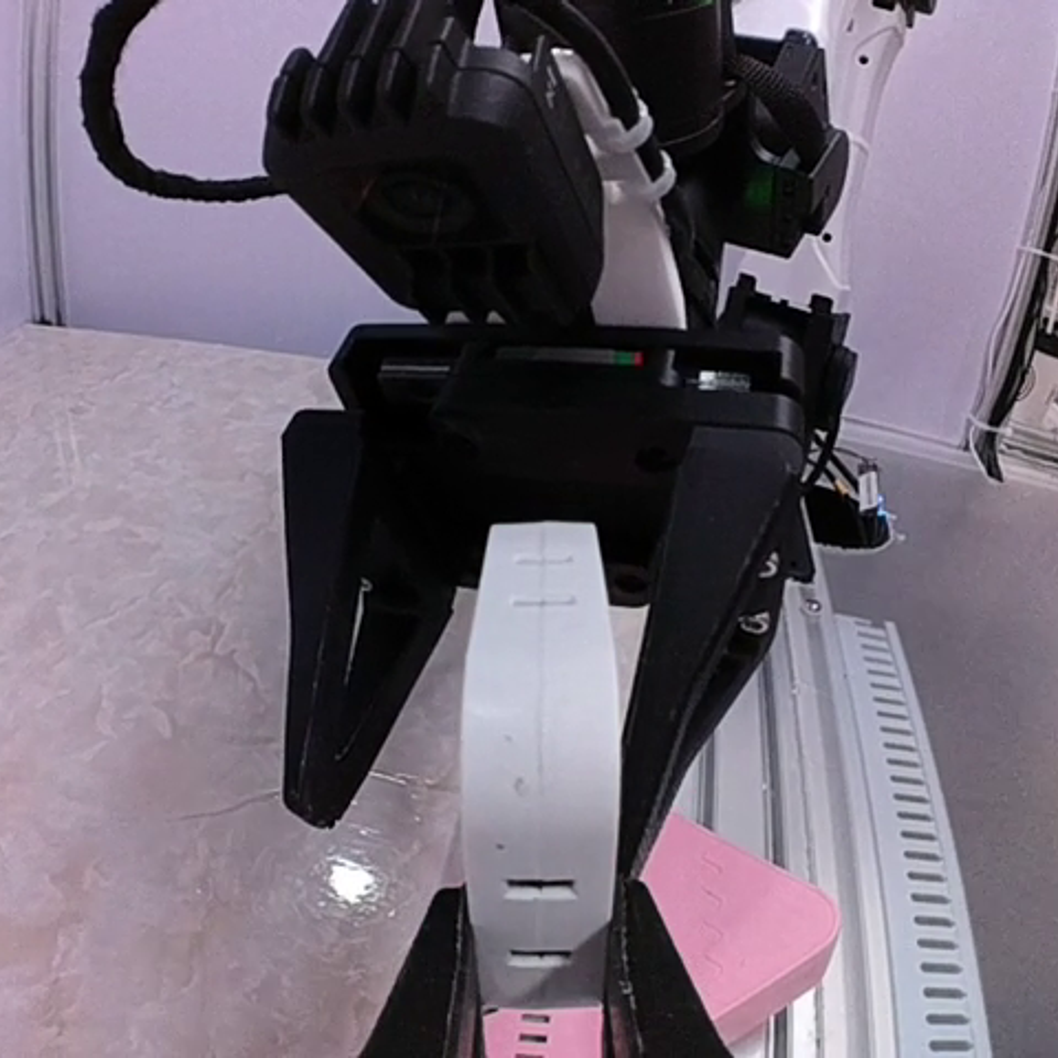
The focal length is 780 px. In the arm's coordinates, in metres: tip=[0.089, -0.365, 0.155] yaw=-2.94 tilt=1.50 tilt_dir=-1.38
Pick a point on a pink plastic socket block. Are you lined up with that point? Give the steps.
Pink plastic socket block: at (752, 931)
Where the gripper would land if lowered straight down: (537, 915)
Offset right in the picture ≈ 0.076 m
Offset up in the picture ≈ 0.056 m, ignoring height (the point only appears below the landing spot because of the viewpoint)
Picture right, in the arm's axes = (cos(yaw), sin(yaw)) = (cos(-2.94), sin(-2.94)) = (-0.980, -0.200)
Picture up, in the arm's axes = (-sin(yaw), cos(yaw)) = (0.200, -0.980)
Move = offset right · picture right + offset up · picture up = 0.076 · (-0.980, -0.200) + 0.056 · (0.200, -0.980) = (-0.063, -0.070) m
Goal = tip + move = (0.089, -0.365) + (-0.063, -0.070) = (0.026, -0.435) m
Distance to move = √((-0.063)² + (-0.070)²) = 0.094 m
Lined up (within 0.02 m)? 0.094 ≥ 0.02, so no
